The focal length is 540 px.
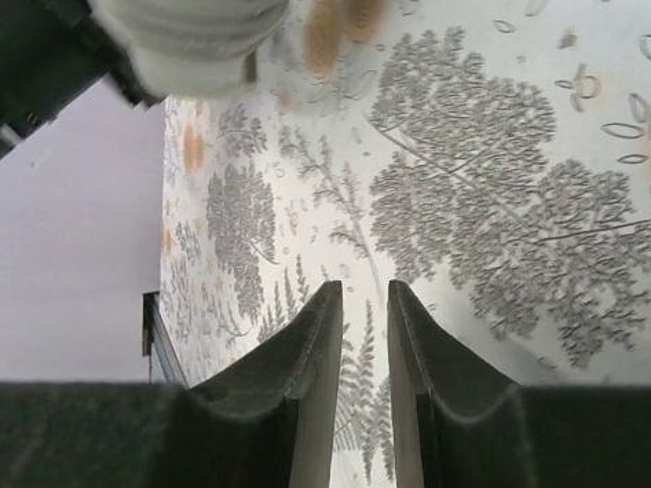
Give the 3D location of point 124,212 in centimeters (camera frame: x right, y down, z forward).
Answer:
(-23.8, -3.8, 66.3)

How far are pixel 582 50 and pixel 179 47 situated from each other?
0.122m

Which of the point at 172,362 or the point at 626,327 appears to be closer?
the point at 626,327

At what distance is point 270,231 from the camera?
12.73 inches

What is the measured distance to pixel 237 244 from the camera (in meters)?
0.380

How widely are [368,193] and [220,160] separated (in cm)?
21.7

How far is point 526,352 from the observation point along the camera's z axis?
0.485ft

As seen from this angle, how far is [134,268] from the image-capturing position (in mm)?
698

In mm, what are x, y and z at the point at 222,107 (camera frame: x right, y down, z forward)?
(-75, -100, 401)

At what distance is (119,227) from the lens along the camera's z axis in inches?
26.26

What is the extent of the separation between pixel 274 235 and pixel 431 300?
0.148m

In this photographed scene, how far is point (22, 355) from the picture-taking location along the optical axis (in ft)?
2.250

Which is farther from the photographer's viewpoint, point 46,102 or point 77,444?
point 46,102

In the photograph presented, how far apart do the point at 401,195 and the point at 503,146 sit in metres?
0.054

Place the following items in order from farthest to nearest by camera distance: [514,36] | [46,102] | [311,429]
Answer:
[46,102], [514,36], [311,429]

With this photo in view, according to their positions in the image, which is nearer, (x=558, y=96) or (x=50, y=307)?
(x=558, y=96)

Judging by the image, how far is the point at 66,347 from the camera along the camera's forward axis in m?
0.705

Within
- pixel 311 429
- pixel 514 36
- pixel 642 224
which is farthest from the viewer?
pixel 514 36

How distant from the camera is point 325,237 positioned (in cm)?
25.7

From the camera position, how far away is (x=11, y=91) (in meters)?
0.261

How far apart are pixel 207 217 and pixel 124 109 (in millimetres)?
242

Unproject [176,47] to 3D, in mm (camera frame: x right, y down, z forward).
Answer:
(-48, -64, 176)

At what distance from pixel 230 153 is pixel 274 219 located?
96 millimetres
